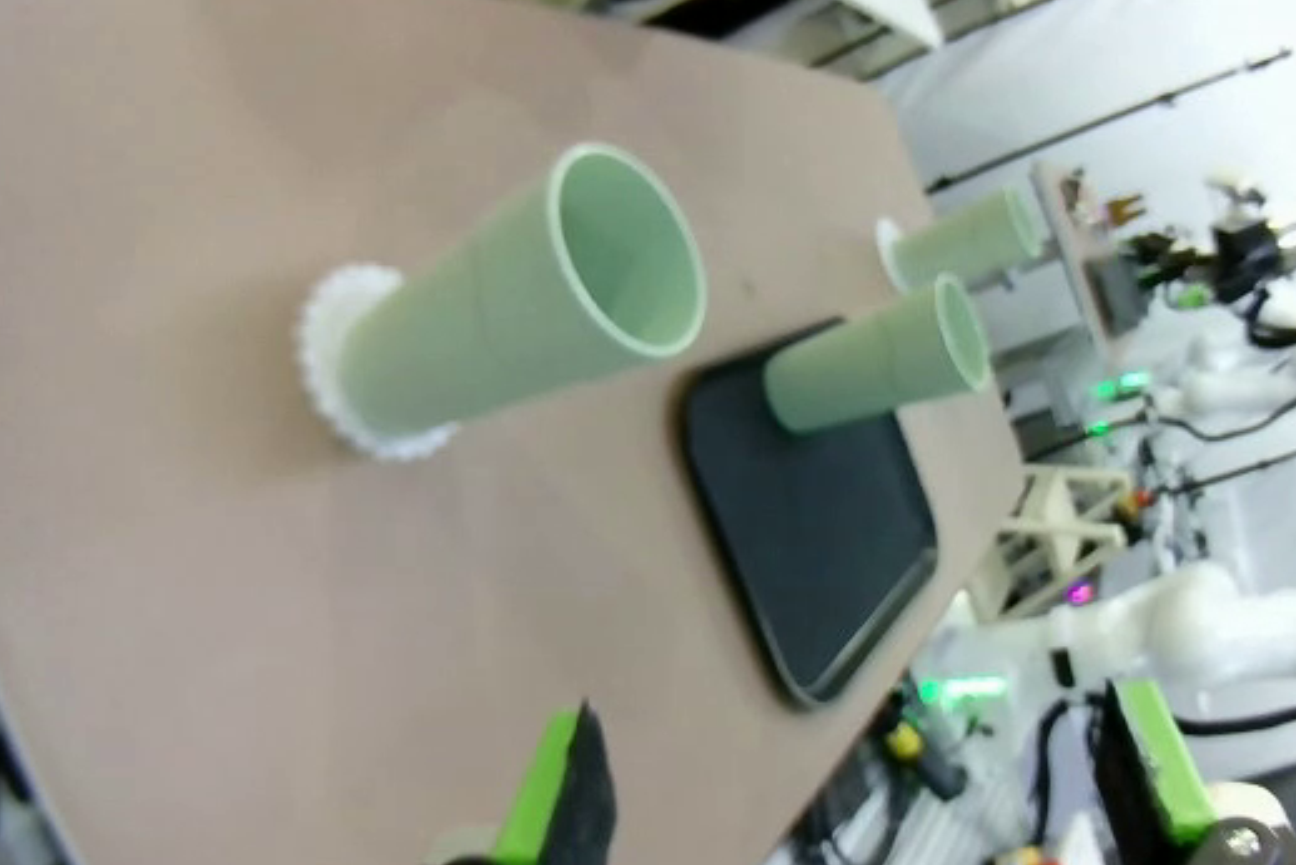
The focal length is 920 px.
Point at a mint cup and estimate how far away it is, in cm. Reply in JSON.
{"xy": [557, 284], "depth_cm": 31.0}
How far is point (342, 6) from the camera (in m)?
0.447
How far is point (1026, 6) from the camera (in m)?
2.936
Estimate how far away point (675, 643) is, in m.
0.539
